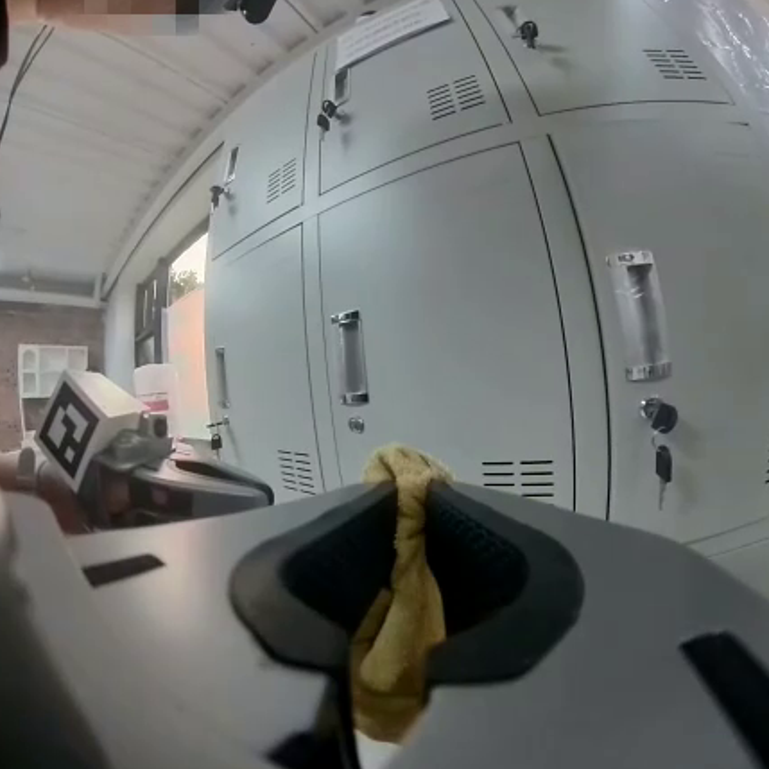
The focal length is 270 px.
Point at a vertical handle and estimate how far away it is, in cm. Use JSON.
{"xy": [352, 357], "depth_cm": 30.9}
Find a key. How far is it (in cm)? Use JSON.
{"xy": [662, 449], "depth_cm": 15.8}
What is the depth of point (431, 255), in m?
0.27
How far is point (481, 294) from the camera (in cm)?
25.1
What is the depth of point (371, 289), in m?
0.30
